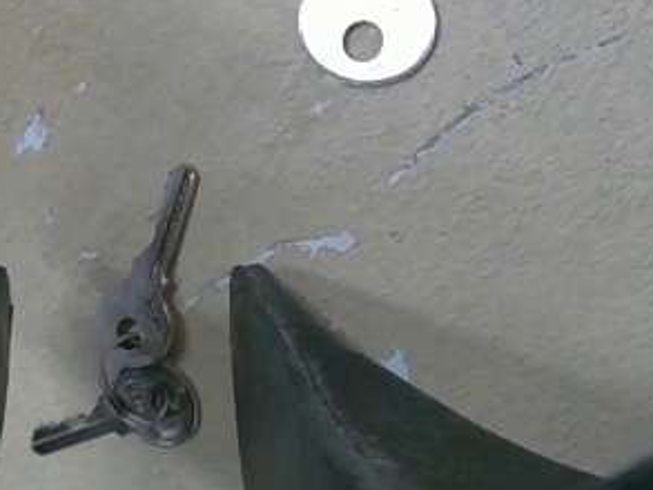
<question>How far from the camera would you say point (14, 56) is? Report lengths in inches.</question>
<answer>6.3 inches</answer>
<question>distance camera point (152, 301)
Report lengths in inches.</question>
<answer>6.2 inches</answer>
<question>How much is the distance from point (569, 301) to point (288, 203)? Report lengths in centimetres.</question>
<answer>4.2 centimetres</answer>
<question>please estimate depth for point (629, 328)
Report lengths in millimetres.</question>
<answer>142 millimetres</answer>
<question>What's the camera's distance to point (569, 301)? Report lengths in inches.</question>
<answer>5.7 inches</answer>
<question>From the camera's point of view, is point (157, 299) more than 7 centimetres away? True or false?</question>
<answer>true</answer>
